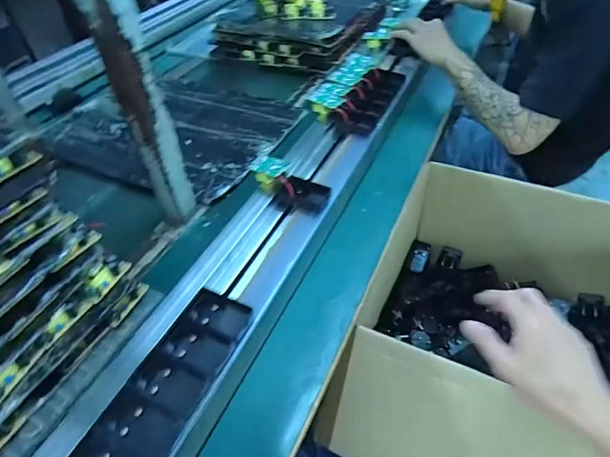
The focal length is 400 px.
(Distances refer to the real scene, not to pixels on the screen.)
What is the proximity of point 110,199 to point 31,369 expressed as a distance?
34.5 centimetres

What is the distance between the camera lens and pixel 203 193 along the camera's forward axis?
0.67 m

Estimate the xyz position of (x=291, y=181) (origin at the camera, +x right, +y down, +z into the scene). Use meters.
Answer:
(-0.020, -0.071, 0.602)

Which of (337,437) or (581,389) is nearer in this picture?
(581,389)

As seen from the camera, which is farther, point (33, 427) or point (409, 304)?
point (409, 304)

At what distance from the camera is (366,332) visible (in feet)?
1.76

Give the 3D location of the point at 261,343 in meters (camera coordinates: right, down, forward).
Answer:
(-0.053, 0.139, 0.485)

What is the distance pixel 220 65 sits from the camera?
1042 millimetres

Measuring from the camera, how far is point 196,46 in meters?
1.05

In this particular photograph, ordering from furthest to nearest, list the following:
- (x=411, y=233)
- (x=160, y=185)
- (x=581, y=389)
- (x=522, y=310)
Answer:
(x=411, y=233) > (x=160, y=185) > (x=522, y=310) > (x=581, y=389)

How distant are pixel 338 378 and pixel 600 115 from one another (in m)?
0.71

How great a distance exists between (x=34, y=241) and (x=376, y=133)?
0.53m

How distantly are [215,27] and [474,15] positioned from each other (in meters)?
0.69

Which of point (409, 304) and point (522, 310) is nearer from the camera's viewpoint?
point (522, 310)

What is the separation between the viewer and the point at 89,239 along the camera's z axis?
47.6cm

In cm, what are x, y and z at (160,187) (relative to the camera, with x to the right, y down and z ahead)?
(-20.8, -5.9, 57.4)

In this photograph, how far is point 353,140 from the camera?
2.243ft

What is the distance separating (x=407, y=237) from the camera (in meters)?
0.85

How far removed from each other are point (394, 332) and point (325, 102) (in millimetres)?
472

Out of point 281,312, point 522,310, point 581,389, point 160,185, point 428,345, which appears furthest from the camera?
point 428,345

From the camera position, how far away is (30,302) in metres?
0.43

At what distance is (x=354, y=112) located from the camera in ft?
2.36

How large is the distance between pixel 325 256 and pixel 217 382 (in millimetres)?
244
